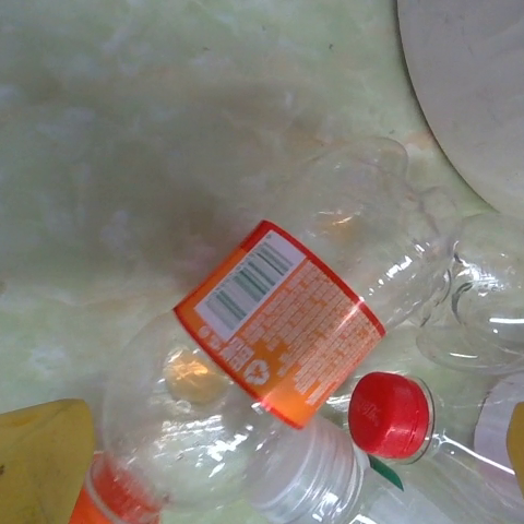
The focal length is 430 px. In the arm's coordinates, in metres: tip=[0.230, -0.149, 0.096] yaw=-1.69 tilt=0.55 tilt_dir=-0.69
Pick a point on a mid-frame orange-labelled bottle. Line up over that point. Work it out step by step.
Mid-frame orange-labelled bottle: at (278, 322)
Spot straight below the gripper: (272, 364)
Error right in the image ≈ 0.002 m
Error up in the image ≈ 0.011 m
Image right, in the arm's axes = (cos(yaw), sin(yaw)) = (cos(-1.69), sin(-1.69)) = (-0.119, -0.993)
Image up, in the arm's axes = (-sin(yaw), cos(yaw)) = (0.993, -0.119)
Move = error right × image right + error up × image up = 0.002 × (-0.119, -0.993) + 0.011 × (0.993, -0.119) = (0.011, -0.003) m
Target = tip + move = (0.230, -0.149) + (0.011, -0.003) = (0.241, -0.152) m
Distance to move = √(0.011² + (-0.003)²) = 0.011 m
Lined up to begin with (within 0.02 m)? 0.011 < 0.02, so yes
